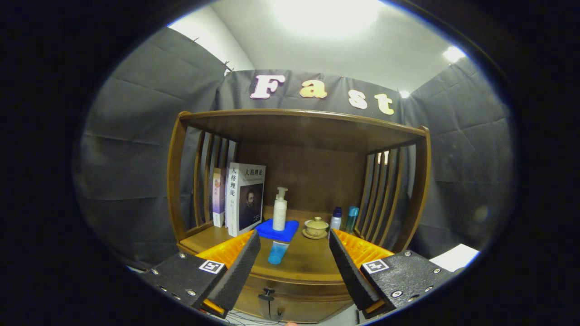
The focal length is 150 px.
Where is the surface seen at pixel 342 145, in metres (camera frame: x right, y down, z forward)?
(0.155, -0.088, 0.453)

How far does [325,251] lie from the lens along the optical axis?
375 mm

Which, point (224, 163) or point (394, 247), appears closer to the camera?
point (394, 247)

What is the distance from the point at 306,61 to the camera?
1.850 metres

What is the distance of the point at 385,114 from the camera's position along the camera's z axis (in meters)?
1.088

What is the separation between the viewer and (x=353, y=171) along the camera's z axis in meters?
0.556

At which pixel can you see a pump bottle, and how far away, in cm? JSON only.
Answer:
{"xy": [280, 210], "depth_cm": 47.8}

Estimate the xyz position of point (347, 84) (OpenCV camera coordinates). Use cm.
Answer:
(51.1, -92.2, 113.3)

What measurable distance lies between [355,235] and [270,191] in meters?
0.396

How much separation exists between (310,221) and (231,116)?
0.440 metres

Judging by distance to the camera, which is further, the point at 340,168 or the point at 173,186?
the point at 340,168

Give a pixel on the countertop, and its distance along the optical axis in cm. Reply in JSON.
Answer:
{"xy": [308, 262], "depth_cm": 31.1}

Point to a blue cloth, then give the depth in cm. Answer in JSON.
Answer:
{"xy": [278, 235], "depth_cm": 43.4}

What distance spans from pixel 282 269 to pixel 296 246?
0.408 feet

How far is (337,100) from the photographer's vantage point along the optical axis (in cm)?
110.5

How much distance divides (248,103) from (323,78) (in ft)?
2.520

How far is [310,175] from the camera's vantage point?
0.577 metres

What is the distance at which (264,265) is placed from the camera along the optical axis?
0.928ft

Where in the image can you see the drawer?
[292,293]

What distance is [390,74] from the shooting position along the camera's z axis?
60.37 inches
